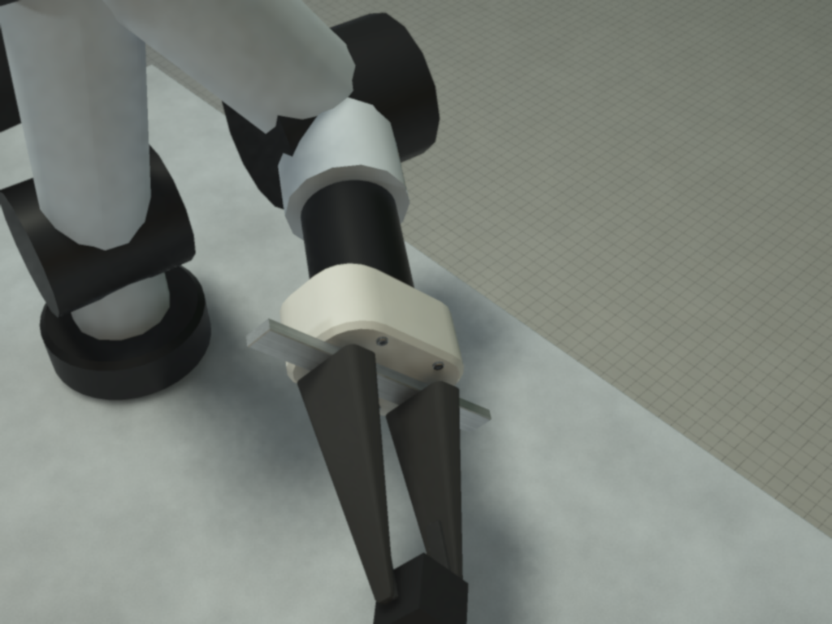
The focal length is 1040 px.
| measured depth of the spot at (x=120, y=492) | 0.597 m |
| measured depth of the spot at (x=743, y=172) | 1.838 m |
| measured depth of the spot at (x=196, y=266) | 0.731 m |
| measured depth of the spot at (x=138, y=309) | 0.624 m |
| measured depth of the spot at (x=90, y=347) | 0.630 m |
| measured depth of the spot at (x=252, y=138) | 0.531 m |
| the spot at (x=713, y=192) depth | 1.798 m |
